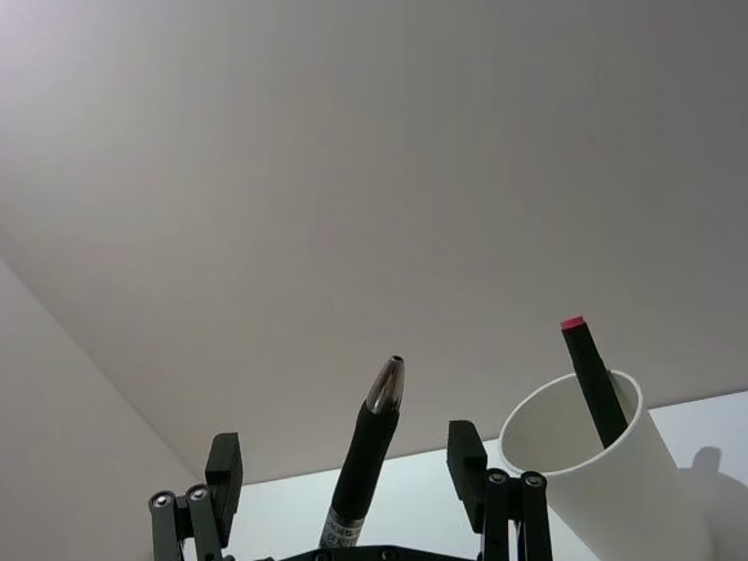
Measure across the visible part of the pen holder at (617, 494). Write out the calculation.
Actual size ≈ 7.0 cm
Edges: (573, 530), (662, 440)
Size in pixels = √((662 − 573)² + (530 − 440)²) = 127 px
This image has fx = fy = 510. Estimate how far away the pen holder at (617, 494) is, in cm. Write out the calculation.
Distance = focal length × actual size / size in pixels = 510 × 7.0 / 127 = 28.1 cm
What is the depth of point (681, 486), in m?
0.275
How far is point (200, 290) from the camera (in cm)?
61.6
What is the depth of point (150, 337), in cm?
74.3
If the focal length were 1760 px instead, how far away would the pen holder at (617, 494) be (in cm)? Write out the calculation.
Distance = focal length × actual size / size in pixels = 1760 × 7.0 / 127 = 97.0 cm
